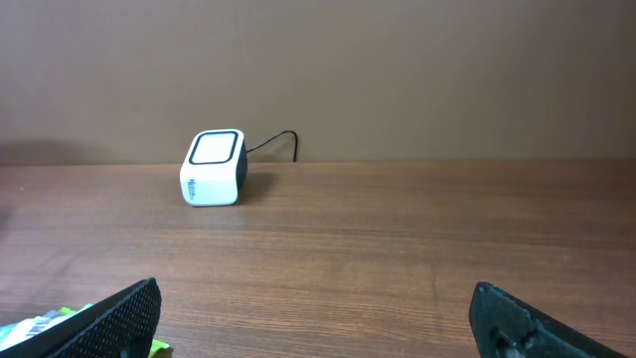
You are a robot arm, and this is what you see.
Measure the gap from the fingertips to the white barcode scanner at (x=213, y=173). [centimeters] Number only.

42.1

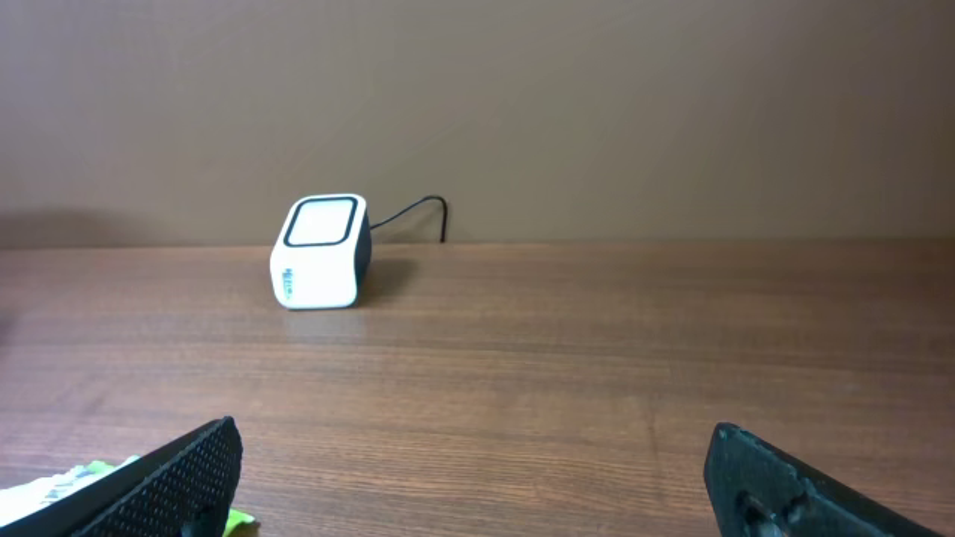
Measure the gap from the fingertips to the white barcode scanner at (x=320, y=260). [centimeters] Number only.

42.0

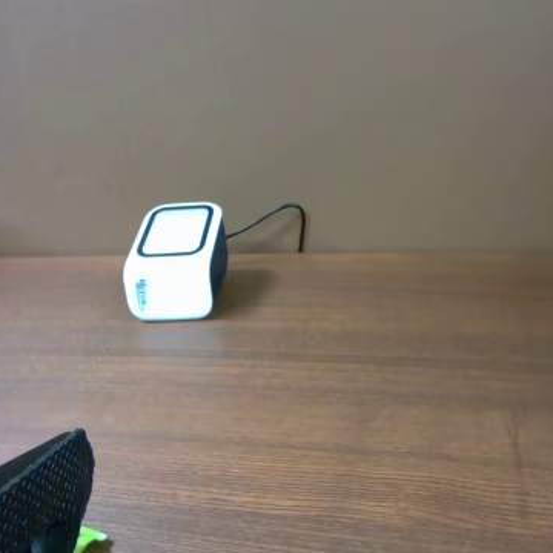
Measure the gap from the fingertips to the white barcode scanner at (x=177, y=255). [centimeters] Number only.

43.2

